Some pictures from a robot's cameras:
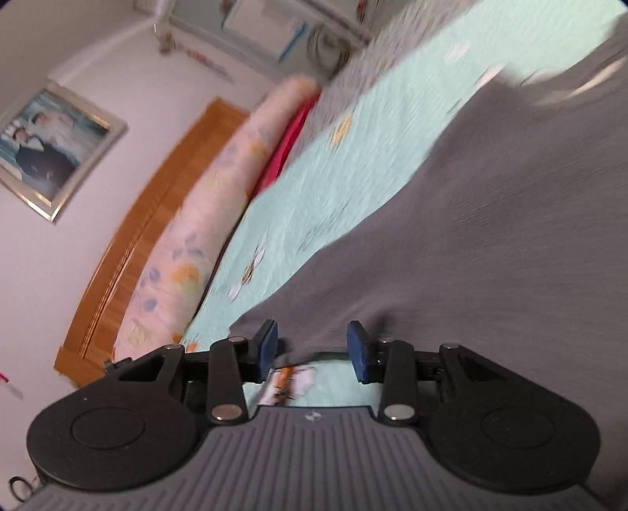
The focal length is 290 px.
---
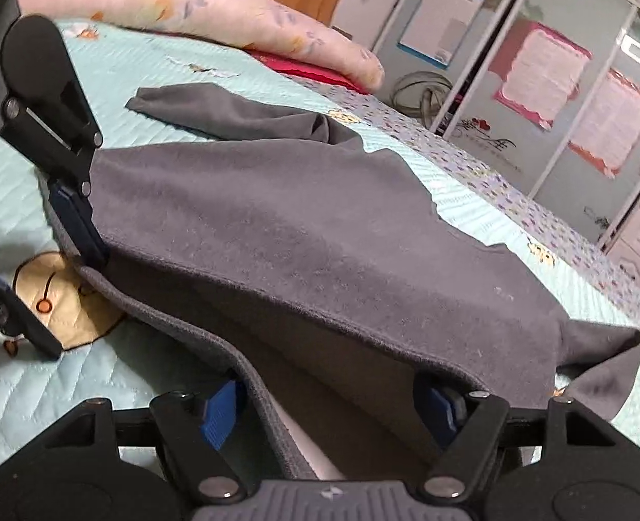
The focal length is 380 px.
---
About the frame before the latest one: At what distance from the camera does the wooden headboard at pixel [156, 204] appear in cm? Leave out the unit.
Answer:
126.1
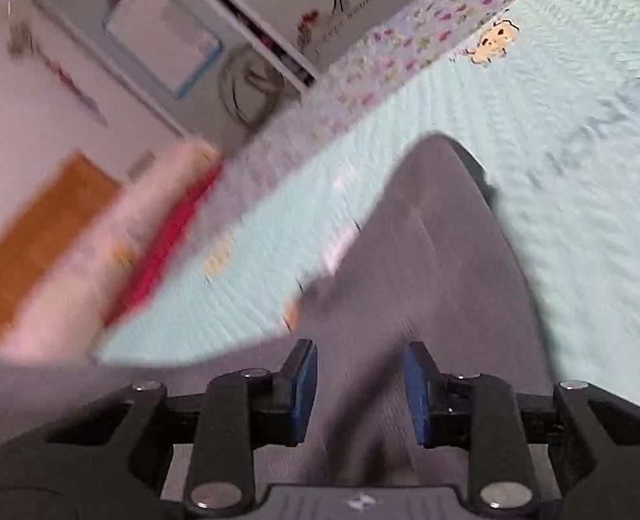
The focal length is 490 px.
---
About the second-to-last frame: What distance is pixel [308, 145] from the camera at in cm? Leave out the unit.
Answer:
45.4
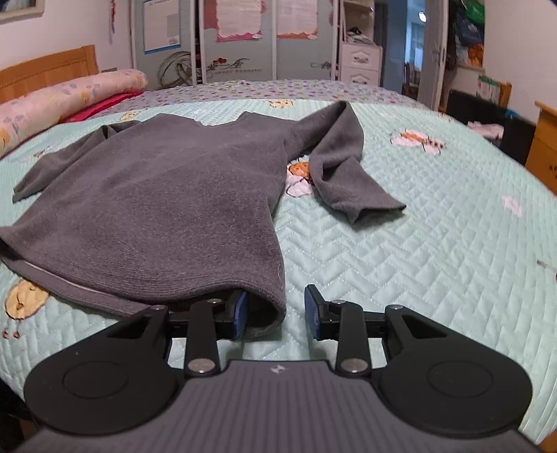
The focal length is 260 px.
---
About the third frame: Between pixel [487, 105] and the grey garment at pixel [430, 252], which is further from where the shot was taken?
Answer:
pixel [487, 105]
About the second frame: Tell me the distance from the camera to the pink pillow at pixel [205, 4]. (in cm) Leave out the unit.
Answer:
94.7
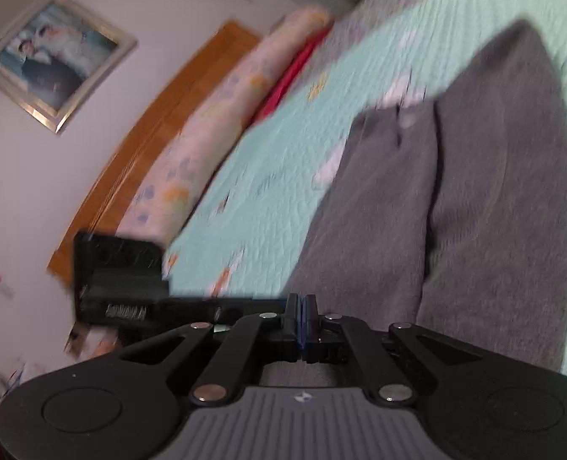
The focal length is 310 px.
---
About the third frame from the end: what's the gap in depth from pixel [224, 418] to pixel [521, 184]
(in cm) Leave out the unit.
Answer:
24.1
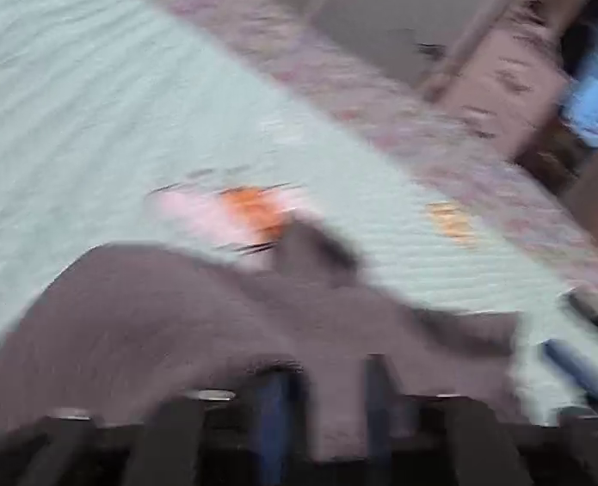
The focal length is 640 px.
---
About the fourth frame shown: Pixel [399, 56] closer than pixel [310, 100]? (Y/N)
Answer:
N.
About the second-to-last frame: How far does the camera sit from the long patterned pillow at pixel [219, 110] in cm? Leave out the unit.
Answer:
116.8
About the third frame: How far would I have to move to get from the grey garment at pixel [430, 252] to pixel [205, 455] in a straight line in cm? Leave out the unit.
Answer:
20.9
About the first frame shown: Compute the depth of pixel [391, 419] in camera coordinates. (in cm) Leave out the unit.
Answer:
5.6
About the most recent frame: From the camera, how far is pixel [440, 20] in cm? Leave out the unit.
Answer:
231.6
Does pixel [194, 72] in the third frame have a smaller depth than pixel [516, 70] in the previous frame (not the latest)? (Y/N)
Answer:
N.
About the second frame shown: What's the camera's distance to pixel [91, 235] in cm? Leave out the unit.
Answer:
19.1
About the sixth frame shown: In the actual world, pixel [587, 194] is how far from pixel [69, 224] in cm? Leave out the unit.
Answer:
313.5
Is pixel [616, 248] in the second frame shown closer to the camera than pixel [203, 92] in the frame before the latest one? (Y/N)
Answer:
N.
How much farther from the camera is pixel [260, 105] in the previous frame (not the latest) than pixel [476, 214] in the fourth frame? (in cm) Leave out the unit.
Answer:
99.3
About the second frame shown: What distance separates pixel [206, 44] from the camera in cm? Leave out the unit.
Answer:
107.0
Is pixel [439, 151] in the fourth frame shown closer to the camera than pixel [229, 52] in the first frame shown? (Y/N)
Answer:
Y.
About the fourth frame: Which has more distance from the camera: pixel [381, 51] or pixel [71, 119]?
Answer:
pixel [381, 51]
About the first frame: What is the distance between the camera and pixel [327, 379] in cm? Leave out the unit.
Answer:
24.8
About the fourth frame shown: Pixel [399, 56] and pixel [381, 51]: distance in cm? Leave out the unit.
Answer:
227.8
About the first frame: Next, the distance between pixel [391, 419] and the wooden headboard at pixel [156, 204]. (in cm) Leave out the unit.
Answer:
147.4
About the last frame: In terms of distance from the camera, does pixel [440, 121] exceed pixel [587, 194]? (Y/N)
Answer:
N.
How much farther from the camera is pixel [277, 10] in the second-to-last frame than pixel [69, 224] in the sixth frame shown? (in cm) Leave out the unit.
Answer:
172.8
